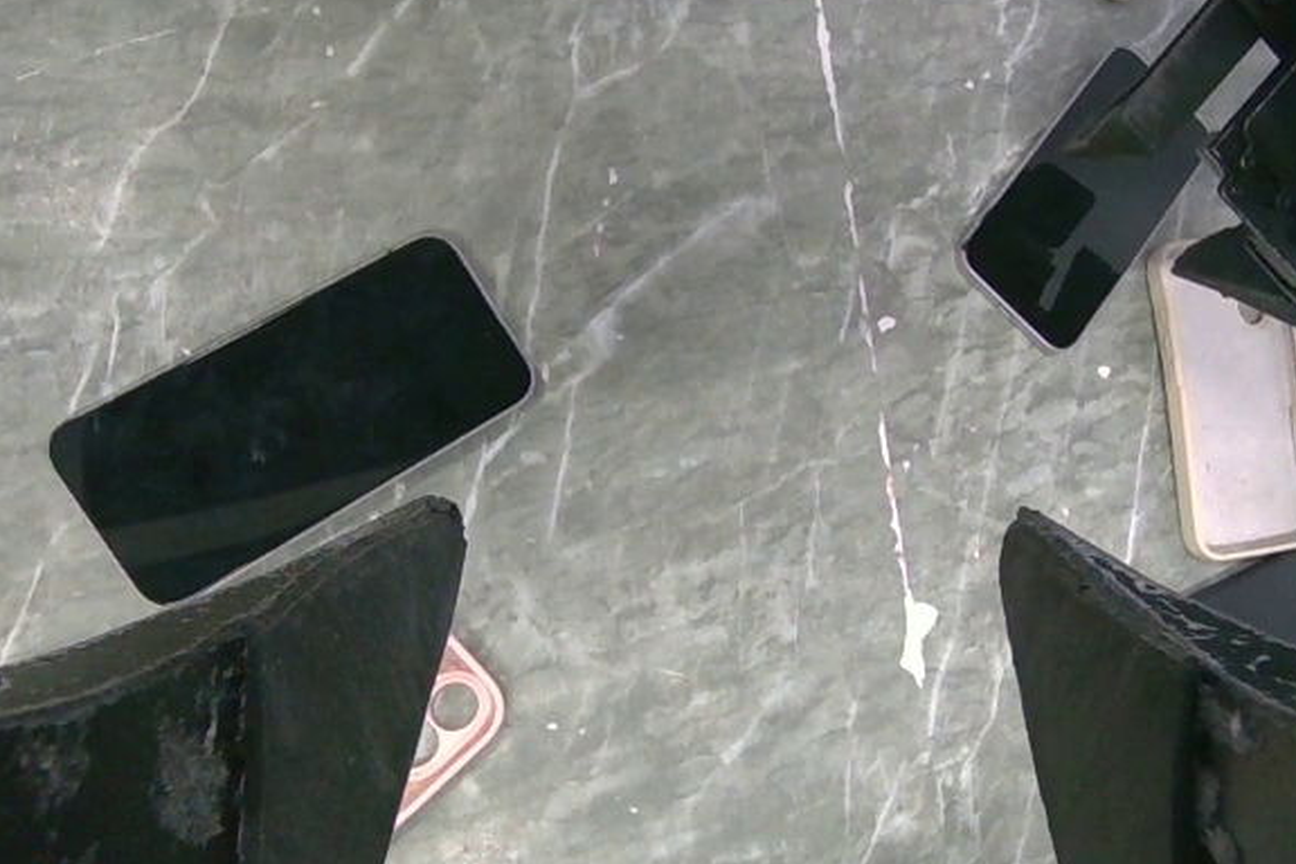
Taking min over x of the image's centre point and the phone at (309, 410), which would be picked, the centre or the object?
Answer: The object.
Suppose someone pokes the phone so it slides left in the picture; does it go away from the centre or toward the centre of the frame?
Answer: Away from the centre.
